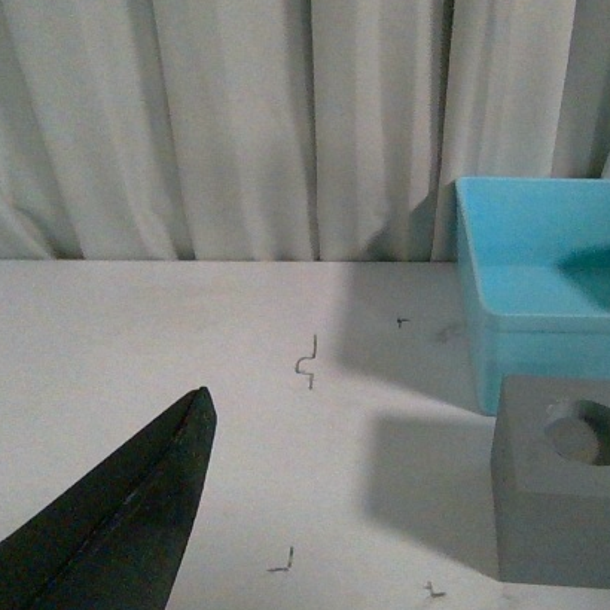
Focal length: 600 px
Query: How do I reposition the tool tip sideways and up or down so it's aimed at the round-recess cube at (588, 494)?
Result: 91 mm to the right, 177 mm down.
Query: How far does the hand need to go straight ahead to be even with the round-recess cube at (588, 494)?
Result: Approximately 124 mm.
